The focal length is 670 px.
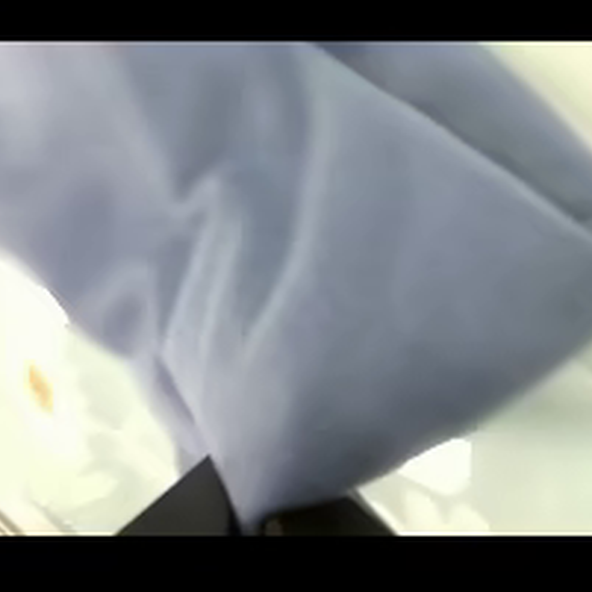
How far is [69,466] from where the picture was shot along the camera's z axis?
460 mm

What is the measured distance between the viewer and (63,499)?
0.482m

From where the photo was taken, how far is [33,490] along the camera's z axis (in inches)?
19.98

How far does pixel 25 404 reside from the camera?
475 millimetres

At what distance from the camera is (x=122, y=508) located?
0.430 m

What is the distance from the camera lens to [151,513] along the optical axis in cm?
13.8
